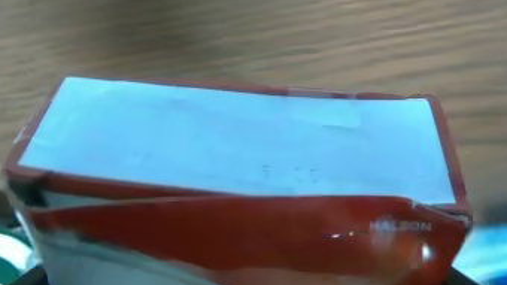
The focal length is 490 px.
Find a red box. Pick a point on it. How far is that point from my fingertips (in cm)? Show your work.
Where the fingertips would meet: pixel (227, 279), depth ~ 9.5 cm
Red box: pixel (234, 211), depth ~ 6.4 cm
Ahead = object depth - fingertip depth = 6.4 - 9.5 = -3.1 cm
Right of the fingertips ~ 0.1 cm
Down from the fingertips ~ -2.0 cm
Straight-line distance = sqrt(ahead**2 + right**2 + down**2) = sqrt((-3.1)**2 + 0.1**2 + (-2.0)**2) = 3.7 cm
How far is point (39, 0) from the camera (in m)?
0.285
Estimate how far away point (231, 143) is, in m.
0.070
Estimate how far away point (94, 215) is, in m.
0.066
